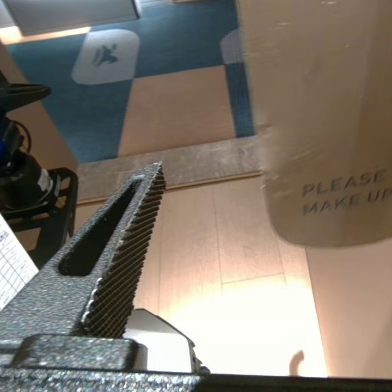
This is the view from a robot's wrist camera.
Question: What's the distance to pixel [177, 287] from the camera position in feet? Digits only.
Answer: 3.7

Question: Estimate the distance between the camera and pixel [92, 55]. Give it in feet. Digits only.
Answer: 8.1

Question: Compare the depth of pixel [225, 322] and pixel [98, 77]; which is closer to the camera?
Answer: pixel [225, 322]

Question: What is the depth value of pixel [52, 138] in feet? Digits only.
Answer: 4.9

Question: Compute the depth of pixel [139, 95] in camera coordinates. Give it in feet. Digits only.
Answer: 6.6

Question: Distance, pixel [98, 77] to pixel [139, 95] in feet? Digits only.
Answer: 1.3

